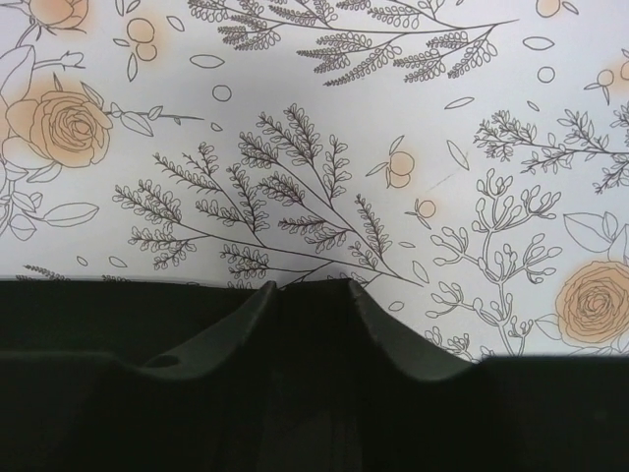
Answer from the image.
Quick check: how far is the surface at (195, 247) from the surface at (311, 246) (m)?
0.044 metres
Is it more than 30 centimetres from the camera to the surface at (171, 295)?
no
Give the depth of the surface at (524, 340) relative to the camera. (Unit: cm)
16.7 centimetres
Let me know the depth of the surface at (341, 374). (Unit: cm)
15.9 centimetres
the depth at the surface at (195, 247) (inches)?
5.8 inches
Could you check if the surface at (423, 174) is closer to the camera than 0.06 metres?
no
